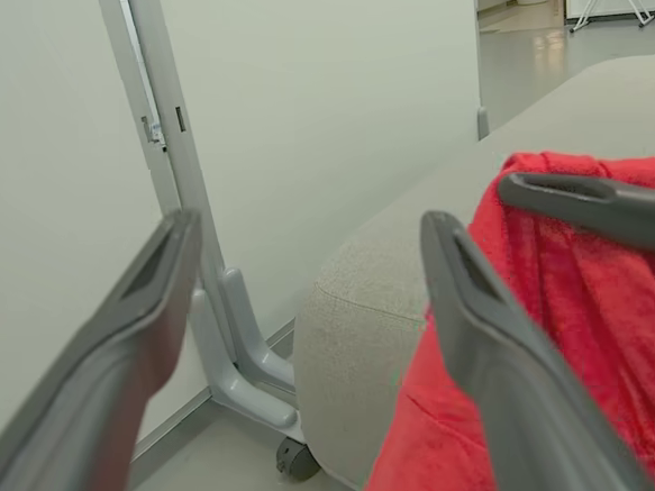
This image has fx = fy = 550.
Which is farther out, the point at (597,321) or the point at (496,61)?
the point at (496,61)

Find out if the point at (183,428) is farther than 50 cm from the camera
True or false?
true

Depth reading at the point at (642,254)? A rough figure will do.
16 cm

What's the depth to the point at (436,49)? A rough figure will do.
118 cm

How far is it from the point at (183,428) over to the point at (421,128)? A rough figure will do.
75 cm

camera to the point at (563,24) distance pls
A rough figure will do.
380 cm

